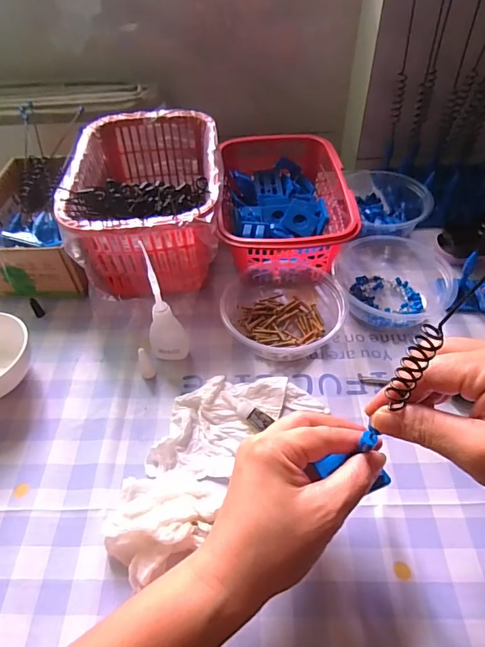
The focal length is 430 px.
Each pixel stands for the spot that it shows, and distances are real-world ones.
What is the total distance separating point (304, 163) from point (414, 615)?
0.488 meters

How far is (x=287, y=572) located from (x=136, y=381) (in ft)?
0.749

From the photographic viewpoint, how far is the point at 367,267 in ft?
1.606

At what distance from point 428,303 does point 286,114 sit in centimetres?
42.7

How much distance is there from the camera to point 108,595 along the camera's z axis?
291 mm

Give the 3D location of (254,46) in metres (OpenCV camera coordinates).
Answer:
(0.019, -0.446, 0.690)

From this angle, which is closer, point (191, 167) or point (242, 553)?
point (242, 553)

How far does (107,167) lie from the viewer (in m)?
0.529

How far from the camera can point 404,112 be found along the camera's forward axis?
538mm

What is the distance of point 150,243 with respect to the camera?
0.408 metres

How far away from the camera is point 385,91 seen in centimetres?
53.8

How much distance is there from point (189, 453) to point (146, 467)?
1.40 inches

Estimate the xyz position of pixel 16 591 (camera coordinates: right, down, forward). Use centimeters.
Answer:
(-15.4, 18.3, 29.2)

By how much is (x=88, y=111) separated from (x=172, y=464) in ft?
1.499

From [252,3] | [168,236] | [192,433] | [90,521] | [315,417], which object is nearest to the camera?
[315,417]

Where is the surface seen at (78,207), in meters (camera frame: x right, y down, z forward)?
(-0.162, -0.114, 0.422)

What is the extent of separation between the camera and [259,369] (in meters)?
0.406

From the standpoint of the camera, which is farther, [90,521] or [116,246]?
[116,246]

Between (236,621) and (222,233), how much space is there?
314mm

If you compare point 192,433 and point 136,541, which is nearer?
point 136,541

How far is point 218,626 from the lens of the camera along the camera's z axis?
0.218 metres

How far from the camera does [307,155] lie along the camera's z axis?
0.553 meters

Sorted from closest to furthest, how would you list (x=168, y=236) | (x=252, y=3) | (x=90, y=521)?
(x=90, y=521) → (x=168, y=236) → (x=252, y=3)
